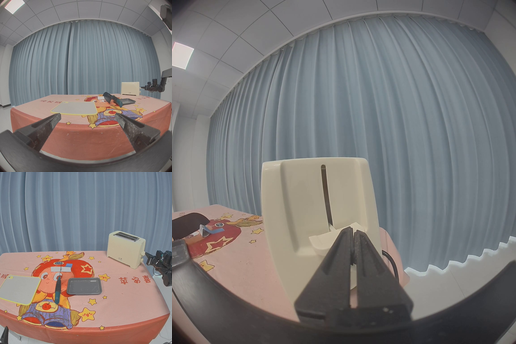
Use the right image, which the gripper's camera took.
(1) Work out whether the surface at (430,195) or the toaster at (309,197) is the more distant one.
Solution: The surface at (430,195) lies farther out.
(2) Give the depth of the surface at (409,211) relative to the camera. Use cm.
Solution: Roughly 69.9 centimeters.
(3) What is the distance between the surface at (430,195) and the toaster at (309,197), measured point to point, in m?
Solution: About 0.805 meters apart.
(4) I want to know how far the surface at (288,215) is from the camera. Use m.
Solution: 0.094 meters from the camera.
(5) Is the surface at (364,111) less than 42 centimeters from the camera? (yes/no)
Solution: No
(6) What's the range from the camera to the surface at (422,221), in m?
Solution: Looks like 0.661 meters.
